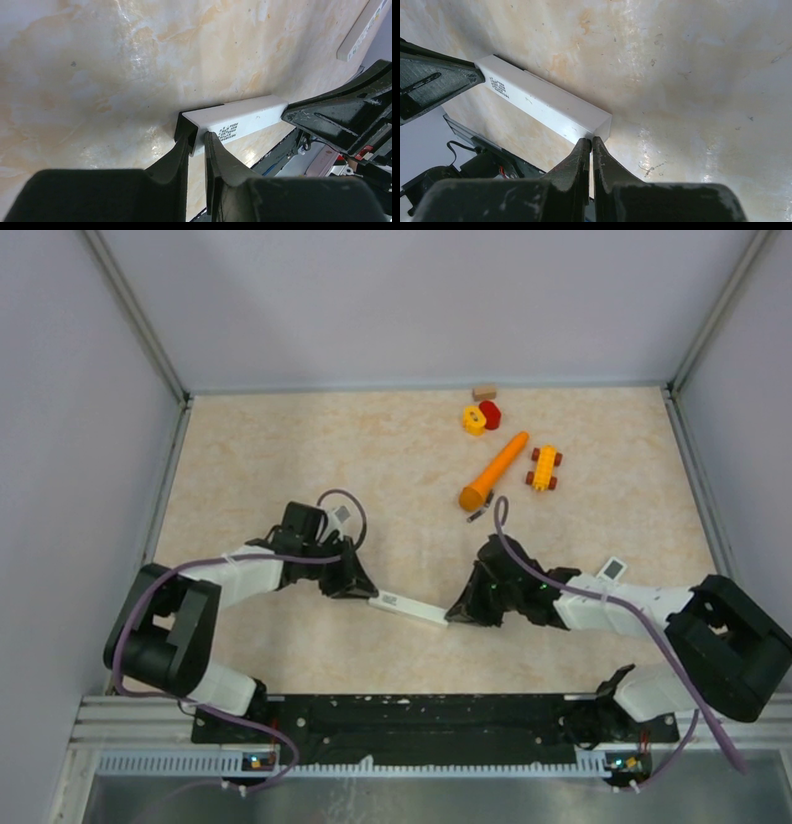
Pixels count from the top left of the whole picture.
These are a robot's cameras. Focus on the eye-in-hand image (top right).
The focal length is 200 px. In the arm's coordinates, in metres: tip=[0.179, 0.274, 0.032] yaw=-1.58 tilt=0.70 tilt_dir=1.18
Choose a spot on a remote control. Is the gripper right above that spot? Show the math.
Remote control: at (552, 106)
Going straight down, the gripper lands at: (605, 127)
Error right in the image ≈ -0.033 m
Error up in the image ≈ 0.018 m
Image right, in the arm's axes = (cos(yaw), sin(yaw)) = (cos(-1.58), sin(-1.58)) = (-0.009, -1.000)
Image up, in the arm's axes = (-sin(yaw), cos(yaw)) = (1.000, -0.009)
Move = error right × image right + error up × image up = -0.033 × (-0.009, -1.000) + 0.018 × (1.000, -0.009) = (0.018, 0.033) m
Target = tip + move = (0.179, 0.274) + (0.018, 0.033) = (0.197, 0.307) m
Distance to move = √(0.018² + 0.033²) = 0.038 m
Lined up (within 0.02 m)? 0.038 ≥ 0.02, so no
